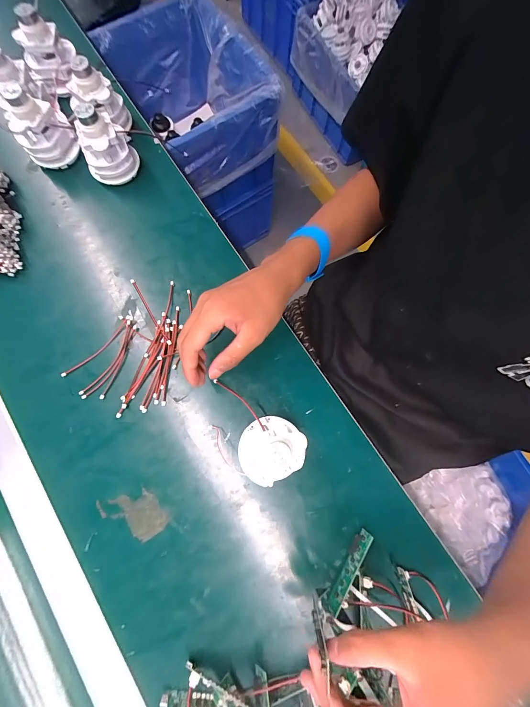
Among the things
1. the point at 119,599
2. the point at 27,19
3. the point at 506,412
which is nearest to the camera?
the point at 506,412

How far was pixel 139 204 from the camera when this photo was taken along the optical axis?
422 millimetres

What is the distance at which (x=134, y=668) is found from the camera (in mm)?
292

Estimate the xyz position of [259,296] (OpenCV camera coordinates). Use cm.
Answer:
(-0.5, -5.4, 27.6)

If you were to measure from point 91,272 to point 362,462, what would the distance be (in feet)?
1.428

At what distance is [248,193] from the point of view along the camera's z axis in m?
0.988

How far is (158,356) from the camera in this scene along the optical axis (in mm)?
364

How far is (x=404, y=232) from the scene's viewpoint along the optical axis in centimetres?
27.2

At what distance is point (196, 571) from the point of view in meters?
0.318

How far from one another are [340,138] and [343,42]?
323 mm

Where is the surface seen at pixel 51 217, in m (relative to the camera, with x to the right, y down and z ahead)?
(-0.309, -0.196, 0.420)

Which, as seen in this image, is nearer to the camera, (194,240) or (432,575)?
(432,575)

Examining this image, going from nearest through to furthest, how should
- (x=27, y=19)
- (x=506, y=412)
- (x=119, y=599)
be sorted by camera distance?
(x=506, y=412), (x=119, y=599), (x=27, y=19)

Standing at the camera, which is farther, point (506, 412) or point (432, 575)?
point (432, 575)

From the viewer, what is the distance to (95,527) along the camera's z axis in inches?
12.72

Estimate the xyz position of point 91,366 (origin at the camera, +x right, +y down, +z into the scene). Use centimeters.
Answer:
(-21.7, 1.6, 36.2)

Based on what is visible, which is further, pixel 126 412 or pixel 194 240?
pixel 194 240

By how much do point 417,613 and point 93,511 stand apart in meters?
0.368

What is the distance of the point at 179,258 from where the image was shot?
40.8cm

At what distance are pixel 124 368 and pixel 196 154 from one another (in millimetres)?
635

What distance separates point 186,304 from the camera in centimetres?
39.0

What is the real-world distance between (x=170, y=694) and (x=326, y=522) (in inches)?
8.81

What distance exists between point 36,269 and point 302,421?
1.357 ft
